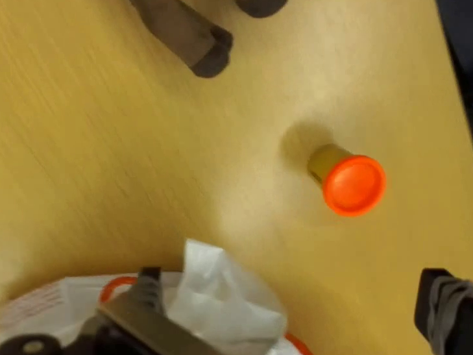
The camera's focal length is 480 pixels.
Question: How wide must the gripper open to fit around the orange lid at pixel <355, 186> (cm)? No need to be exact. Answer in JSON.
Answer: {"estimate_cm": 5}

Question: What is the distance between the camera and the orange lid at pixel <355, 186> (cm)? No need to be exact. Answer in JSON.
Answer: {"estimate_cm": 38}

